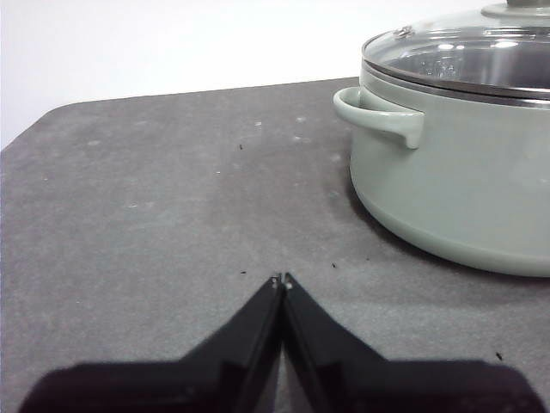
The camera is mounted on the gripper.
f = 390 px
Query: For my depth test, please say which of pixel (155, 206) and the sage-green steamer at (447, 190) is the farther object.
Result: pixel (155, 206)
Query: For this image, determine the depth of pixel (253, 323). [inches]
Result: 3.7 in
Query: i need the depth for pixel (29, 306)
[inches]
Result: 11.6 in
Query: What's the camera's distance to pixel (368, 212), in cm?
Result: 37.1 cm
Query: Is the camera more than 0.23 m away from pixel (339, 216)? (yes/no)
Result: yes
